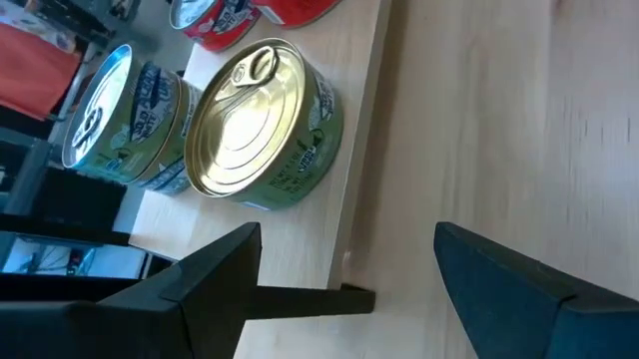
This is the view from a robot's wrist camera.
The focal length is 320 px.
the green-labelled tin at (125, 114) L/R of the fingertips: Left.
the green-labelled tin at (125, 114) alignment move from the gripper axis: Left by 119 millimeters, up by 30 millimeters.
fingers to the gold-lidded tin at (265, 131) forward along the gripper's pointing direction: 45 millimeters.
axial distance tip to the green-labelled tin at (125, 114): 83 millimeters.
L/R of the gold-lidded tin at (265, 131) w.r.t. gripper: Left.
